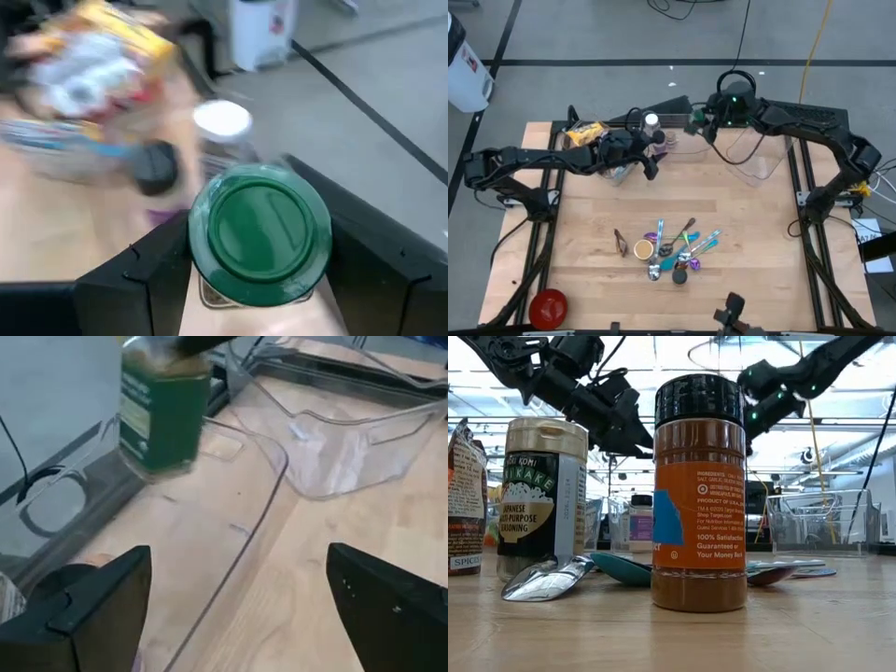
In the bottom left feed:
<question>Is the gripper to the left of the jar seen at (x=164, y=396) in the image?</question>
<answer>no</answer>
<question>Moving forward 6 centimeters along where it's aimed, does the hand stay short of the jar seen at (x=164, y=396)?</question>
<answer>yes</answer>
